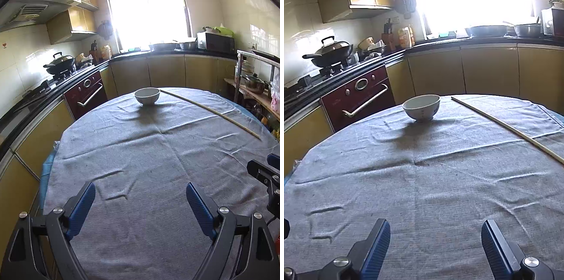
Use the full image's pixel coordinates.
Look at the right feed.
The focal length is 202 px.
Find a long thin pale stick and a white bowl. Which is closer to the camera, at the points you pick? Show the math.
Long thin pale stick: pixel (533, 141), depth ≈ 40.6 cm
White bowl: pixel (422, 107), depth ≈ 53.2 cm
Compare the depths: 40.6 < 53.2
Closer: long thin pale stick
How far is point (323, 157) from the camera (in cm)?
54.5
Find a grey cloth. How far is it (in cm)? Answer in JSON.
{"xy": [446, 187], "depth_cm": 35.5}
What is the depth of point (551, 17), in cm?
102.7
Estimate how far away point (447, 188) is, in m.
0.35
